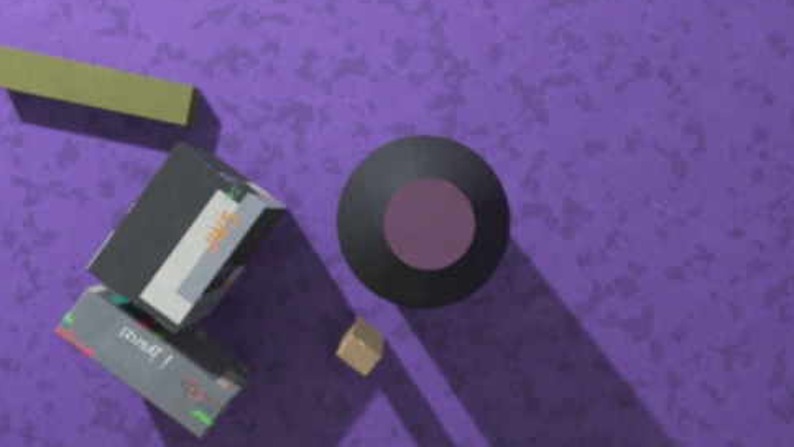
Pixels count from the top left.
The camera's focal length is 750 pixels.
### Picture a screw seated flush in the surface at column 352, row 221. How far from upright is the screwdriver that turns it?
Approximately 54 deg.

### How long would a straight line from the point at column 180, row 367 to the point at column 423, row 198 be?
Approximately 15.5 cm.

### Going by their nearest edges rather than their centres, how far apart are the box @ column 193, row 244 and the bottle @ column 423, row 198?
Approximately 3.3 cm.

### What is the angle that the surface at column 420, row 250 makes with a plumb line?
Approximately 90 deg.

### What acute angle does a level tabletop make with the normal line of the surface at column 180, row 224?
Approximately 90 deg.

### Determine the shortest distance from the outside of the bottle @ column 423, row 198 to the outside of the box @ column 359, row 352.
Approximately 2.4 cm.

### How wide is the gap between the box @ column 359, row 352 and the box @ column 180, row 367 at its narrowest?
Approximately 5.0 cm.

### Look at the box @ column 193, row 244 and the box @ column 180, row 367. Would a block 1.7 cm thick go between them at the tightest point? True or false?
False.

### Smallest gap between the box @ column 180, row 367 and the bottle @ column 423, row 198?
Approximately 8.0 cm.

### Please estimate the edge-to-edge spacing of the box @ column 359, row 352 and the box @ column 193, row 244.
Approximately 6.2 cm.

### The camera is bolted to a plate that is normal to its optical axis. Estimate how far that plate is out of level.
Approximately 1 deg.

